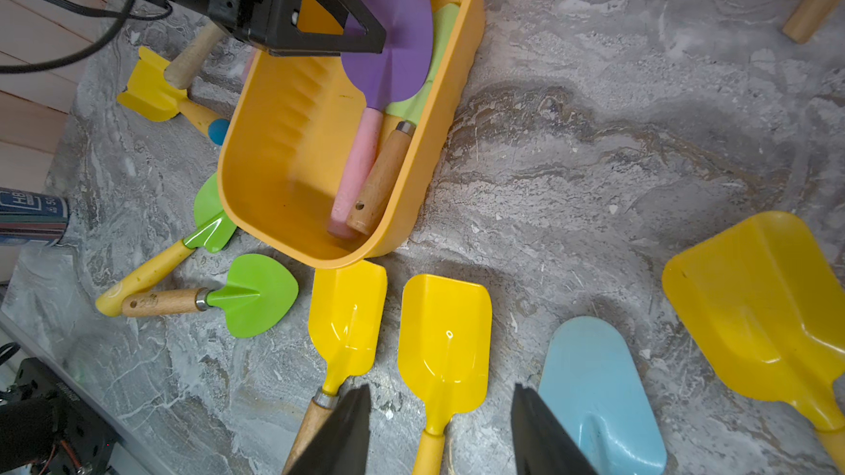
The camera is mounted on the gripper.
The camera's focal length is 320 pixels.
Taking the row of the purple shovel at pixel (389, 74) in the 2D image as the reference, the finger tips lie below it.
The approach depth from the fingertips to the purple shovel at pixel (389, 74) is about 234 mm.
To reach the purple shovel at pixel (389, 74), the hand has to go left.
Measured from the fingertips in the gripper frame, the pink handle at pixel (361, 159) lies 72 mm left, 9 mm up and 202 mm forward.
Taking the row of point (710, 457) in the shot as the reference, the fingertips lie above it.
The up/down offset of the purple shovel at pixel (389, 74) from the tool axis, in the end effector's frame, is 68 mm up.
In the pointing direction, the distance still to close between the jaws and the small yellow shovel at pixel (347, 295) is 149 mm.
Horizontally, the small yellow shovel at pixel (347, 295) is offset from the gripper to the left.
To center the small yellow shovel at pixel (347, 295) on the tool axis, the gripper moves 80 mm left and 82 mm down.
